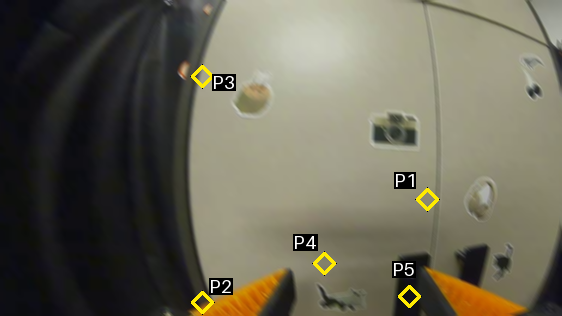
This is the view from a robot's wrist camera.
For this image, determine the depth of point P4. 21 centimetres
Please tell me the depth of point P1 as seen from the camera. 19 centimetres
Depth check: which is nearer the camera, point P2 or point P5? Point P5
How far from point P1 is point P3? 26 centimetres
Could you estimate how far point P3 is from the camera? 23 centimetres
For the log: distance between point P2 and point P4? 16 centimetres
